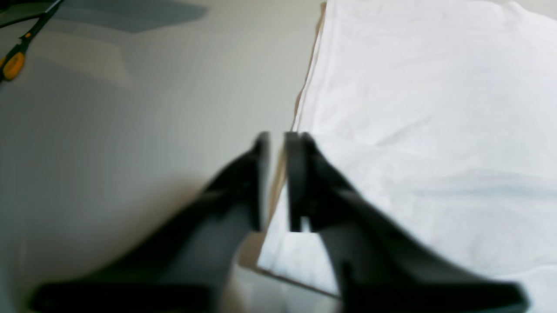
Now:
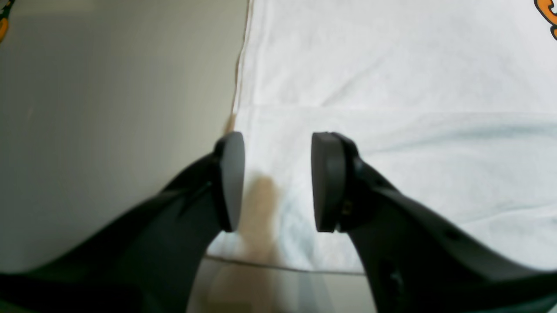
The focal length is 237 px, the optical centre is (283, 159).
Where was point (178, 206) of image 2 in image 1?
on the gripper
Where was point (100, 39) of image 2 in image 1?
[119, 114]
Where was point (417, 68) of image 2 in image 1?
[447, 224]
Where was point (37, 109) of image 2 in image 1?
[30, 175]
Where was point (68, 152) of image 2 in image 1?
[47, 238]
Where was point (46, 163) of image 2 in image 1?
[19, 245]
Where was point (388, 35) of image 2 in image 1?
[416, 180]
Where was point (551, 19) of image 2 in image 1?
out of view
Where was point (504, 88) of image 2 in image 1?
[543, 268]
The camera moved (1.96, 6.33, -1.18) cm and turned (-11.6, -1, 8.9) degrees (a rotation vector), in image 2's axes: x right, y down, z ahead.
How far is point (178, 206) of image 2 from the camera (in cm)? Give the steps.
In image 1: it moves with the camera, so can't triangulate
Estimated depth ≈ 7.0 cm
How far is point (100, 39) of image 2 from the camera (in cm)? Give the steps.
In image 1: (119, 114)
Lens distortion: small
With the camera's turn undone = (119, 114) rotated by (11.6, 1, -8.9) degrees = (108, 90)
Parallax in y = 90 - 39 = 51 px
Pixels from centre = 90 - 159 = -69 px
Depth = (focal length · move down - pixels from centre · move ahead) / parallax = (237 · 6.33 - (-69) · (-1.18)) / 51 = (1500.21 - 81.42) / 51 = 1418.79 / 51 = 27.8 cm
